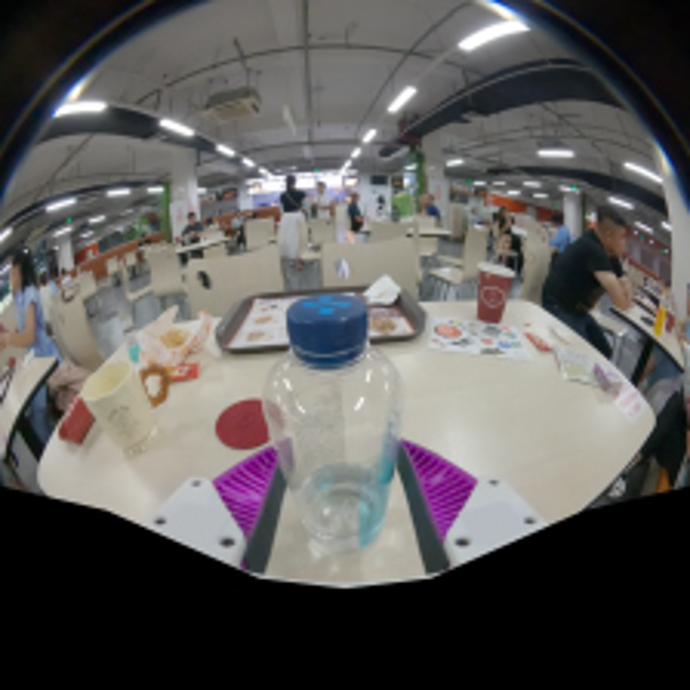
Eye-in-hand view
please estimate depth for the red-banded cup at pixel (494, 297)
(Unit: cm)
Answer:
51.1 centimetres
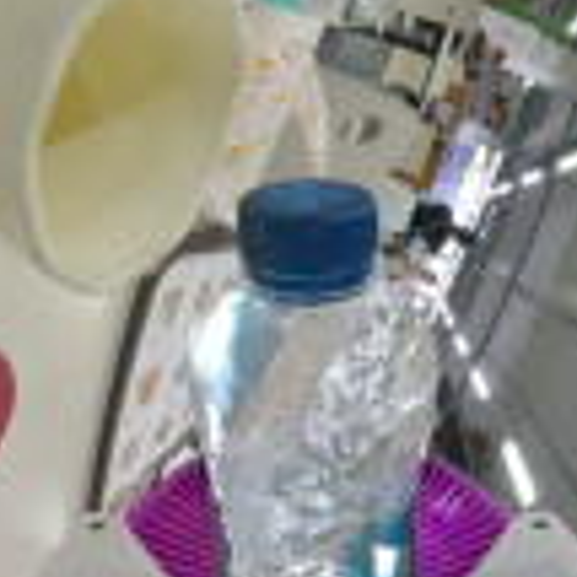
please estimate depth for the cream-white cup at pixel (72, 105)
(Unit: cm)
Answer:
14.8 centimetres
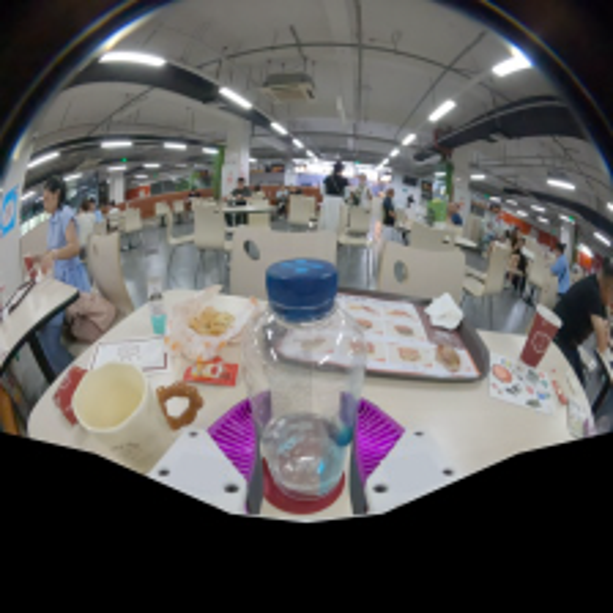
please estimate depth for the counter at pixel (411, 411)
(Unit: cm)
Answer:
27.5 centimetres
